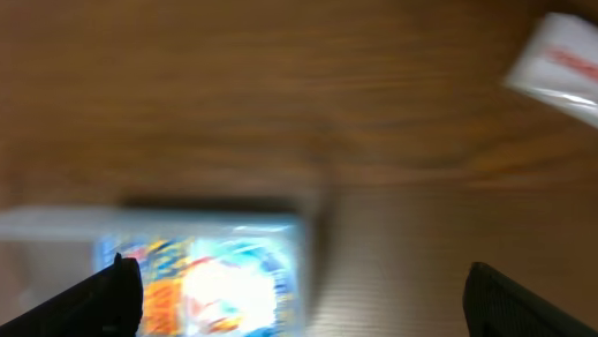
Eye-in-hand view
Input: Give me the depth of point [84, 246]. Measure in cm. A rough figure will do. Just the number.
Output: 36
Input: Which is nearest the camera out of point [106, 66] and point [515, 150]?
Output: point [515, 150]
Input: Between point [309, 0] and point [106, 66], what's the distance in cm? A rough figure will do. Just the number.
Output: 19
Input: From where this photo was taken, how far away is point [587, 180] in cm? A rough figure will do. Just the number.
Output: 27
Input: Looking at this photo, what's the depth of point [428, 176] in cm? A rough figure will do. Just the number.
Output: 29
